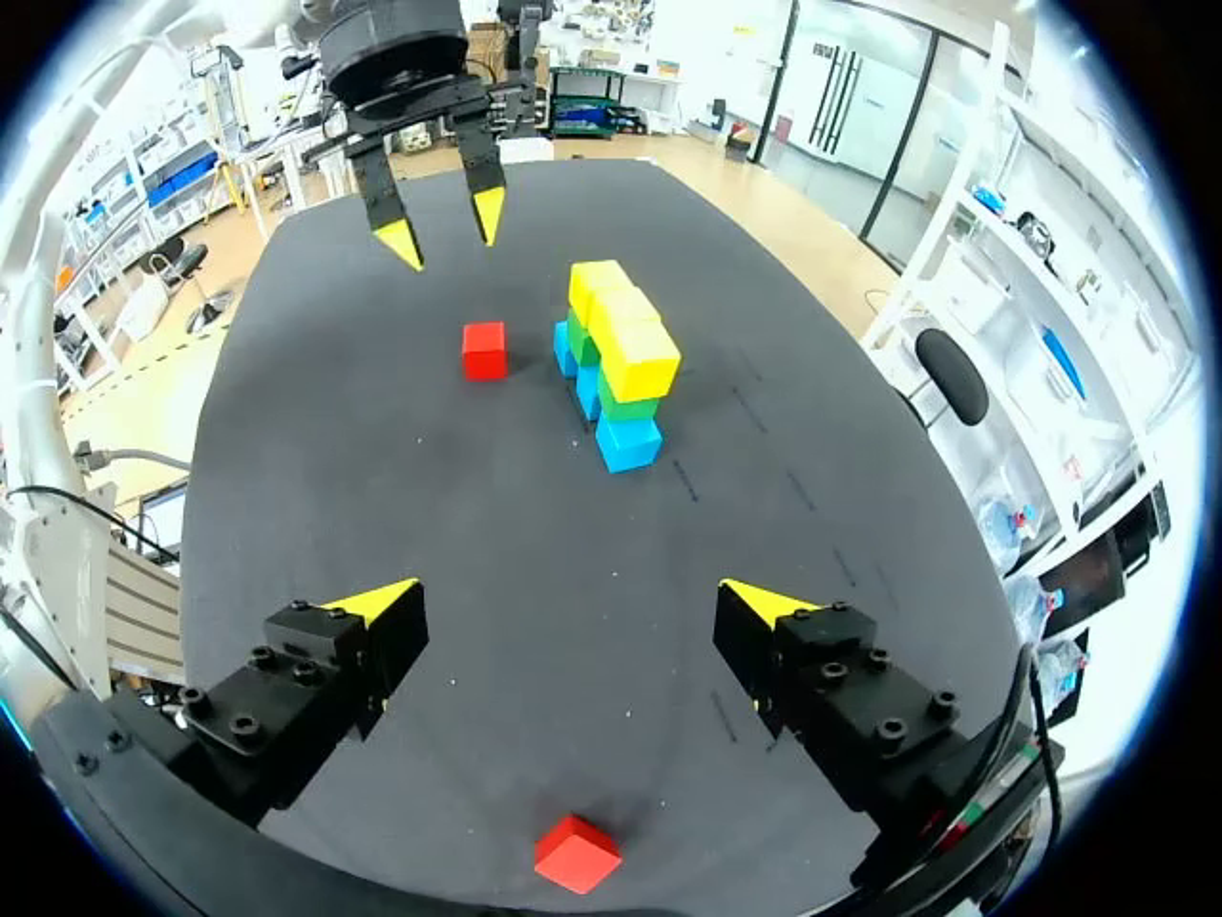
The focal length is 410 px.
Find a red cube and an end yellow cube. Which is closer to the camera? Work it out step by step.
Red cube: pixel (485, 358), depth ~ 27.4 cm
End yellow cube: pixel (625, 306), depth ~ 21.3 cm
Compare the depths: 21.3 < 27.4
Answer: end yellow cube
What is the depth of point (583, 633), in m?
0.201
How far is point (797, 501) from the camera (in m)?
0.258
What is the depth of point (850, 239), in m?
2.177
